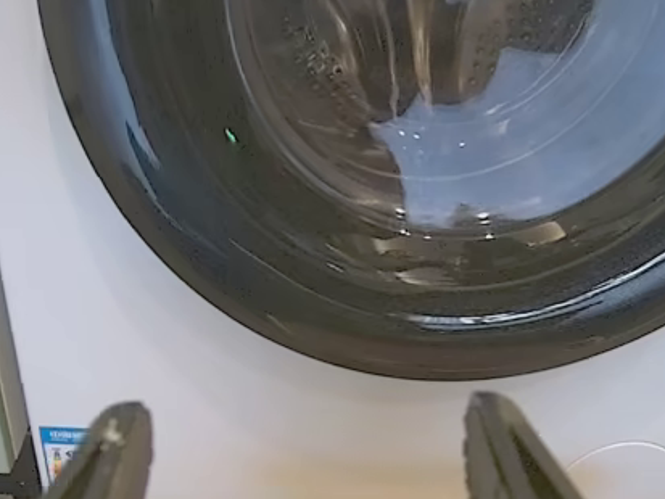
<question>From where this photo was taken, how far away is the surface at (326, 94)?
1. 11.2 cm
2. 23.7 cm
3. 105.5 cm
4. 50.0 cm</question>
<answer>4. 50.0 cm</answer>
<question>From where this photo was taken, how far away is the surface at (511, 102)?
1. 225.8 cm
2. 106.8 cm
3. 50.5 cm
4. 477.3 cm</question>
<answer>3. 50.5 cm</answer>
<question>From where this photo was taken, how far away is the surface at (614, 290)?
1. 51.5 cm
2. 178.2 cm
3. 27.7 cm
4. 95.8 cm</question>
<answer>1. 51.5 cm</answer>
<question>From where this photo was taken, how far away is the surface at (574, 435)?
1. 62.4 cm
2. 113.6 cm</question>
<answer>1. 62.4 cm</answer>
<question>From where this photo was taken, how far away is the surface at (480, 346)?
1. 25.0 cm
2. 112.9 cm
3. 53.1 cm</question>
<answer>3. 53.1 cm</answer>
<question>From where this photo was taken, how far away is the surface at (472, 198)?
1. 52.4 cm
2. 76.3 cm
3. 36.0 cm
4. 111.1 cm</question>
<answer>1. 52.4 cm</answer>
